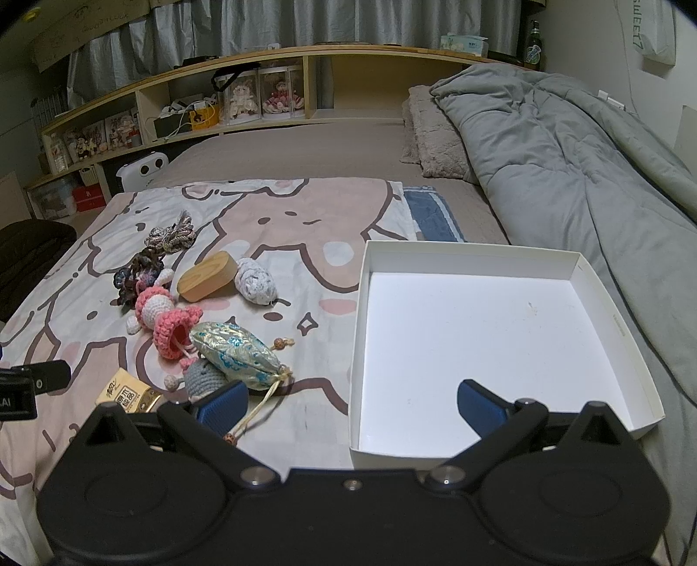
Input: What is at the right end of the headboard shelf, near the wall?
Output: It is a dark bottle with a label.
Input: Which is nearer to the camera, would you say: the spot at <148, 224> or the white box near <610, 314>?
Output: The white box near <610, 314>.
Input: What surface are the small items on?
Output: They are on a bed, on a pale cover printed with cartoon animals.
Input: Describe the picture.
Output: A black gripper faces a bed where an open white box sits beside a cluster of small items, including crocheted toys, a shiny drawstring pouch and a wooden block, with a shelved headboard and grey curtains behind.
